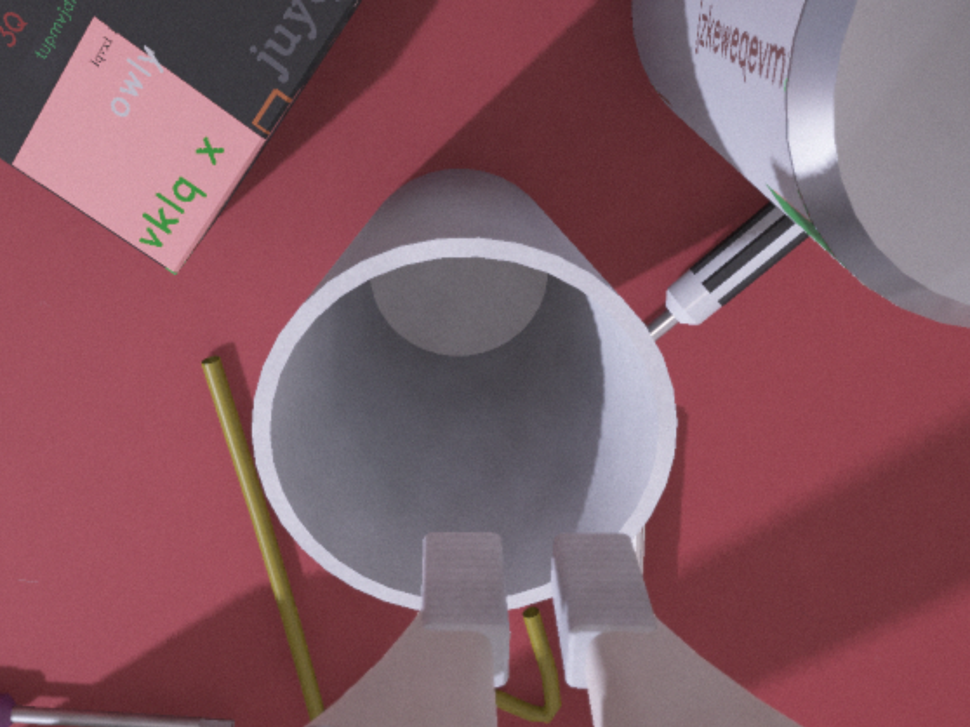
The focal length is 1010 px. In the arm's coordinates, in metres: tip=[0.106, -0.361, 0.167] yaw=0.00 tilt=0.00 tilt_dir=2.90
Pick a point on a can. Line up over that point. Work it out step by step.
Can: pixel (943, 141)
Spot straight below the gripper: (485, 223)
Error right in the picture ≈ 0.048 m
Error up in the picture ≈ 0.044 m
Picture right, in the arm's axes = (cos(yaw), sin(yaw)) = (cos(0.00), sin(0.00)) = (1.000, 0.000)
Picture up, in the arm's axes = (-sin(yaw), cos(yaw)) = (0.000, 1.000)
Move = error right * picture right + error up * picture up = 0.048 * (1.000, 0.000) + 0.044 * (0.000, 1.000) = (0.048, 0.044) m
Target = tip + move = (0.106, -0.361) + (0.048, 0.044) = (0.154, -0.317) m
Length of the move = sqrt(0.048^2 + 0.044^2) = 0.065 m
Lined up before moving (within 0.02 m)? 0.065 >= 0.02, so no
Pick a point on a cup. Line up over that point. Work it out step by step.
Cup: pixel (461, 393)
Spot straight below the gripper: (485, 223)
Error right in the picture ≈ -0.006 m
Error up in the picture ≈ -0.036 m
Picture right, in the arm's axes = (cos(yaw), sin(yaw)) = (cos(0.00), sin(0.00)) = (1.000, 0.000)
Picture up, in the arm's axes = (-sin(yaw), cos(yaw)) = (0.000, 1.000)
Move = error right * picture right + error up * picture up = -0.006 * (1.000, 0.000) + (-0.036) * (0.000, 1.000) = (-0.006, -0.036) m
Target = tip + move = (0.106, -0.361) + (-0.006, -0.036) = (0.100, -0.397) m
Length of the move = sqrt((-0.006)^2 + (-0.036)^2) = 0.036 m
Lined up before moving (within 0.02 m)? 0.036 >= 0.02, so no
